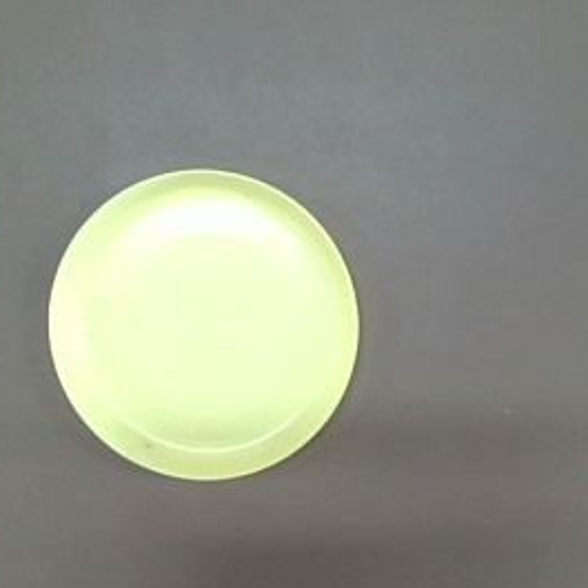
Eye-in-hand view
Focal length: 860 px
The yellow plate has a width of 18.8 cm.
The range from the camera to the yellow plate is 53.2 cm.
